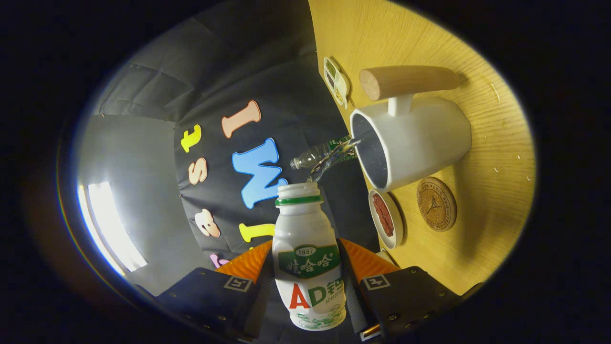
Find a bottle and give the pixel. -> (308, 260)
Point to the cup. -> (410, 139)
What distance separates the surface at (255, 109) from the camera, in millimeters? -> approx. 764 millimetres
